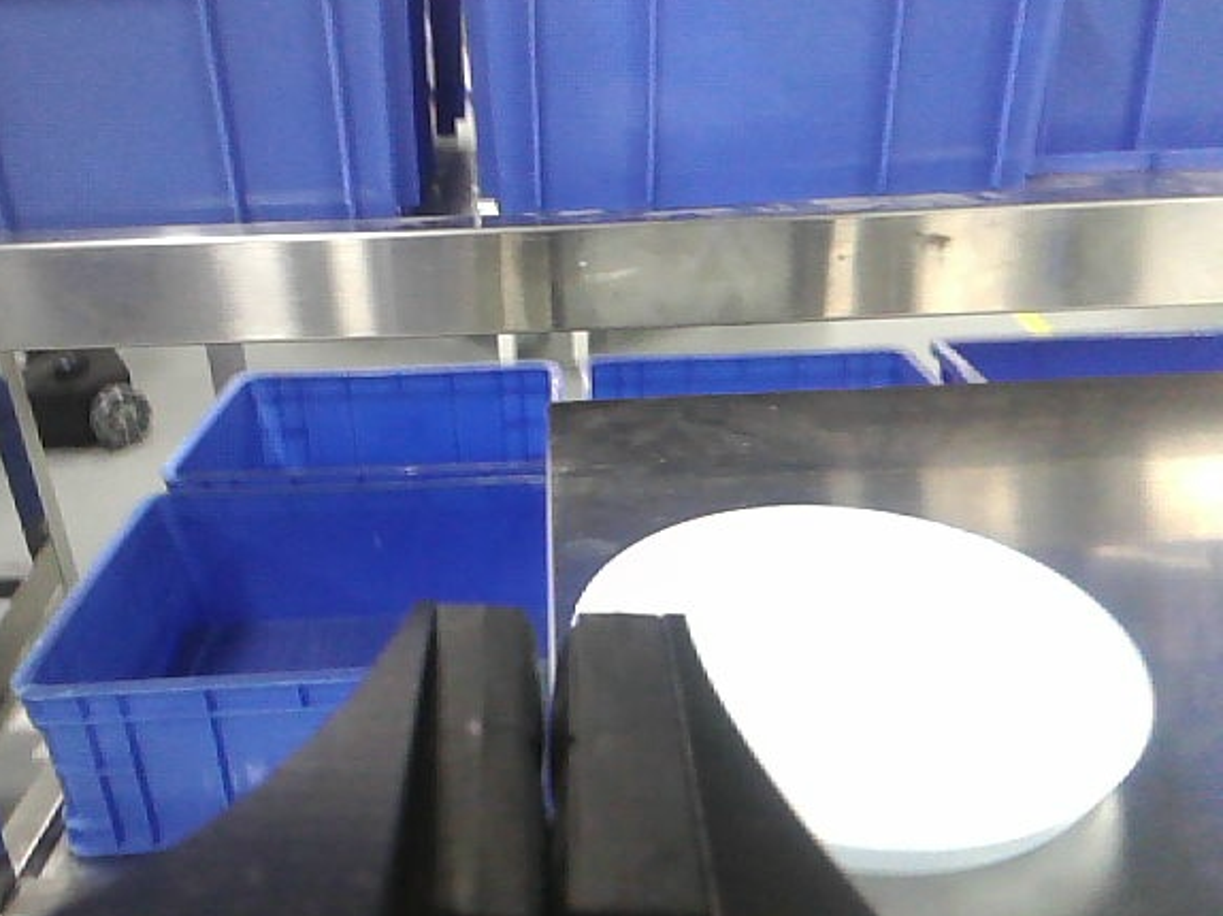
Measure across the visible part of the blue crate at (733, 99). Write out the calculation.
Physical span ≈ 30.5 cm
Edges: (476, 99), (1040, 99)
Span in the image = 1040 − 476 = 564 px
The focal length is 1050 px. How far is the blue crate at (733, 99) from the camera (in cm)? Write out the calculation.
Depth = focal length × physical span / span in the image = 1050 × 30.5 / 564 = 56.8 cm
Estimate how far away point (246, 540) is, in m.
1.142
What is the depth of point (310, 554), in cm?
114.9
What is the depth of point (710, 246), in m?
0.568
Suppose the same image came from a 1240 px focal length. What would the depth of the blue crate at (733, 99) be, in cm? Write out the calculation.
Depth = focal length × physical span / span in the image = 1240 × 30.5 / 564 = 67.1 cm
